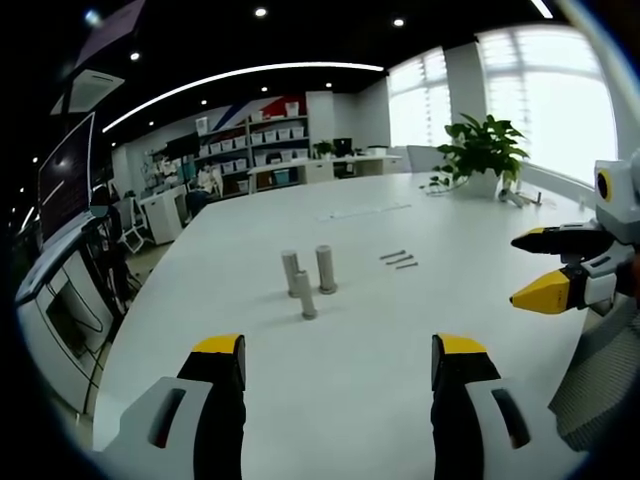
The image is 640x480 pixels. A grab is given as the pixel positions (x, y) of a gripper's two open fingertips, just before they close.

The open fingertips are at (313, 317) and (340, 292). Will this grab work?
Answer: No

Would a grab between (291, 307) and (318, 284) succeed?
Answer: Yes

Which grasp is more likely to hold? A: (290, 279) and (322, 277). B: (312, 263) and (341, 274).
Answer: B

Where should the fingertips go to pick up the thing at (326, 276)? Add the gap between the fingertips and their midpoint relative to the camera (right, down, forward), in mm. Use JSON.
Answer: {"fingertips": [[310, 271], [340, 267]], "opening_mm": 41, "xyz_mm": [-11, 32, 280]}

